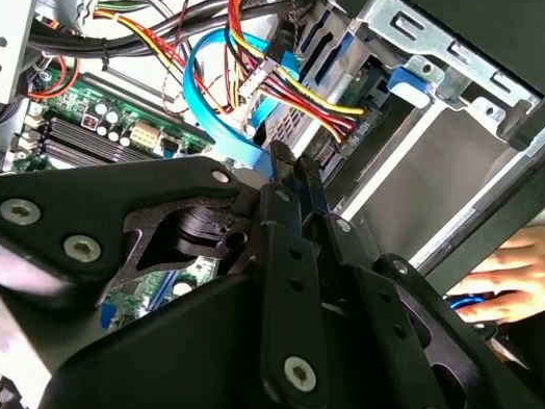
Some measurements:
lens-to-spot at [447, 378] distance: 4.0 in
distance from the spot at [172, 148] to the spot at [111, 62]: 3.0 in
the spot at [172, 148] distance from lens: 12.4 in
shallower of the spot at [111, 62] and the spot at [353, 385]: The spot at [353, 385]
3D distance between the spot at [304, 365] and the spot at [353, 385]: 0.6 in
